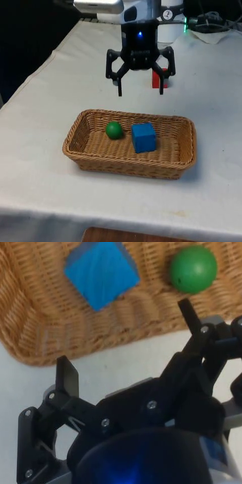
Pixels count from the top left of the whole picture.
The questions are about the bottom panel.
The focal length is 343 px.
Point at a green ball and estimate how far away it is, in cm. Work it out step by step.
Location: (193, 269)
Opposite edges: (169, 269), (217, 269)
Span in the image = 217 - 169 = 48 px
Real span ≈ 4.3 cm
Distance = focal length · real span / span in the image = 343 · 4.3 / 48 = 30.7 cm
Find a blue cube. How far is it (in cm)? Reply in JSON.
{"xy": [101, 273], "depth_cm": 30.2}
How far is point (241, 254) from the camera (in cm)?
34.2
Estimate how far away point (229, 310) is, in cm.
32.2
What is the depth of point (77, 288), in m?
0.311
